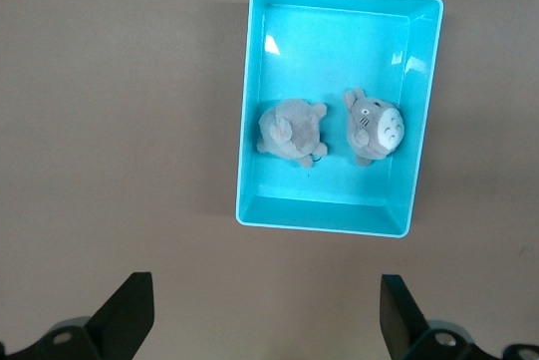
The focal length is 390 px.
Measure how far the plush toy located at x=289, y=126 is from the gripper's fingertips. Reply in plain English.
=> roughly 38.7 centimeters
